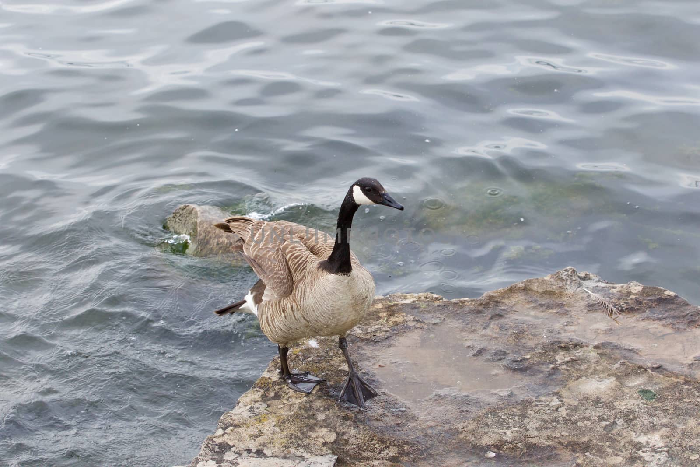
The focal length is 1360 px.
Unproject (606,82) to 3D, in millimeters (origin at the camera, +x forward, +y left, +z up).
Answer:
(24266, -4577, 2705)

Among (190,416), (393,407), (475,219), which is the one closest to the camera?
(393,407)

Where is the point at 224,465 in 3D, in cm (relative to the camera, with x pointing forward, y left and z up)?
(918, 85, -156)

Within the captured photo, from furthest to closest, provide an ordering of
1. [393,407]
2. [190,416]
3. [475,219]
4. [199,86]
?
[199,86] > [475,219] > [190,416] > [393,407]

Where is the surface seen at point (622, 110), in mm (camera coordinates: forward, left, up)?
(22906, -4594, 2081)

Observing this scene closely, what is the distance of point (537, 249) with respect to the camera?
17766 mm

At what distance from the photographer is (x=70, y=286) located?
16.6 m

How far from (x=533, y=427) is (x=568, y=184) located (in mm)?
10768

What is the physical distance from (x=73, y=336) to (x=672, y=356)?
704 cm

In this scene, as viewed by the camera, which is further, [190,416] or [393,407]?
[190,416]

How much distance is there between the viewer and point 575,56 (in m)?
25.7

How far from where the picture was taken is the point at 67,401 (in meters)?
13.2

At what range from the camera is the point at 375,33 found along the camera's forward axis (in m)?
28.7

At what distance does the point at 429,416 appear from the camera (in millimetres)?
10133

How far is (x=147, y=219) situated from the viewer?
755 inches

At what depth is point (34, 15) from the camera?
102 feet

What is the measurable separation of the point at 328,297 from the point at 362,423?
3.34 ft

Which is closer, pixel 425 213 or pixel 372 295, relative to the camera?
pixel 372 295

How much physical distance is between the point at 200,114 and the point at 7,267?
7452 mm

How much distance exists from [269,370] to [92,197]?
9465 mm

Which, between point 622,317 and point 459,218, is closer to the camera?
point 622,317

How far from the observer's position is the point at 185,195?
2011 cm

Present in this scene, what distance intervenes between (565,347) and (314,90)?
14.6 metres
